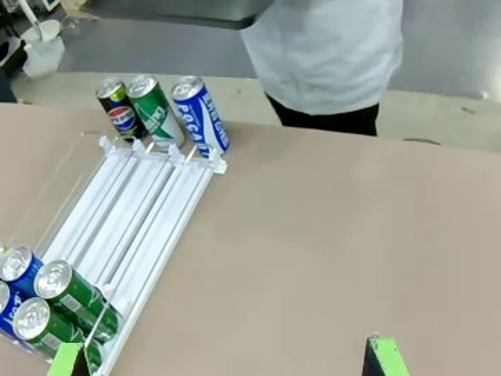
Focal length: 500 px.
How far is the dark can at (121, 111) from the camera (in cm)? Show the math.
True size ≈ 11.3 cm
Endpoints: (105, 79), (135, 139)
Apparent size = √((135 - 105)² + (139 - 79)²) = 67 px
Depth = focal length × true size / apparent size = 500 × 11.3 / 67 = 84.3 cm
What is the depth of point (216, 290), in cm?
64.2
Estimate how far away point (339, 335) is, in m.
0.560
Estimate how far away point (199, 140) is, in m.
0.762
